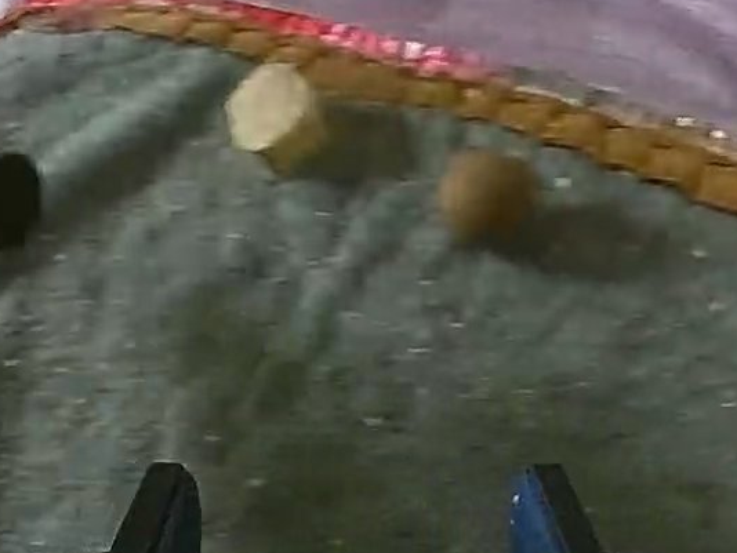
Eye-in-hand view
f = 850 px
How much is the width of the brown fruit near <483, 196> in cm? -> 2.1
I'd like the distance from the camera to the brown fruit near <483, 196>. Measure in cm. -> 17.7
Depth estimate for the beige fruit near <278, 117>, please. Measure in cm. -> 20.4
